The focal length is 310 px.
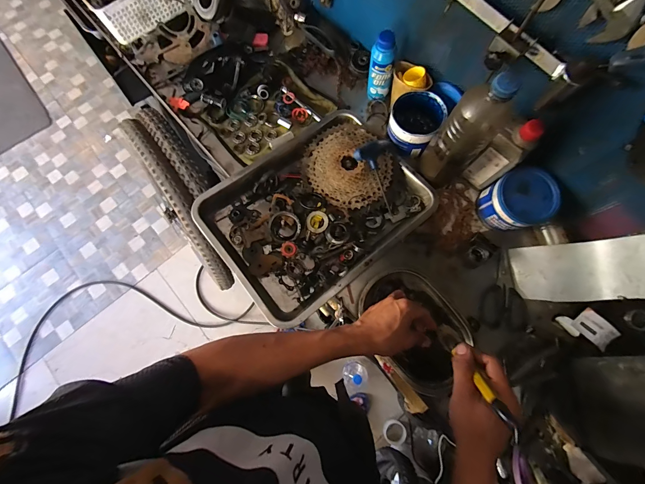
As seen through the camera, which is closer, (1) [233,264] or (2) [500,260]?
(1) [233,264]

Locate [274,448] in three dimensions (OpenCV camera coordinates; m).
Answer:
(-0.045, 0.193, 0.289)

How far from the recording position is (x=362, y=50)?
0.681 metres

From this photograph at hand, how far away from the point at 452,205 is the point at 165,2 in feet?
2.429

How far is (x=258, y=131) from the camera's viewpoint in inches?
26.35

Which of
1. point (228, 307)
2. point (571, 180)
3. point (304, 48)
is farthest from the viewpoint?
point (228, 307)

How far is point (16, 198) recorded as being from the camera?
4.999 feet

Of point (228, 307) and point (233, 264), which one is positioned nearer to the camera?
point (233, 264)

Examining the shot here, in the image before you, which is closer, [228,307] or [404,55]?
[404,55]

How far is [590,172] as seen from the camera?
0.528 meters

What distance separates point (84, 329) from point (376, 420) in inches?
53.33

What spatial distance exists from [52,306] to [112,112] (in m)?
1.072

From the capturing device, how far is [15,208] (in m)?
1.509

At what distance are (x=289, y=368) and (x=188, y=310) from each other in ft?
3.778

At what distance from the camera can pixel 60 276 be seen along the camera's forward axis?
1.421m

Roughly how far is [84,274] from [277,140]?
133.2 centimetres

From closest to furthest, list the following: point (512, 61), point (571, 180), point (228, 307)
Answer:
1. point (512, 61)
2. point (571, 180)
3. point (228, 307)

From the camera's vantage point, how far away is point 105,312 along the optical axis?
139.9cm

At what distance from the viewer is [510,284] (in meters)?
0.593

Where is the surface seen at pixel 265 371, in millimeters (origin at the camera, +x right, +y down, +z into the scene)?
(-71, 161, 382)

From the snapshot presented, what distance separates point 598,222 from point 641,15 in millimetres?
325

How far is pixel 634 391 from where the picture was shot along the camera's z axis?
0.408 metres

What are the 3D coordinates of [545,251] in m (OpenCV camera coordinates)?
(0.414, 0.016, 0.583)
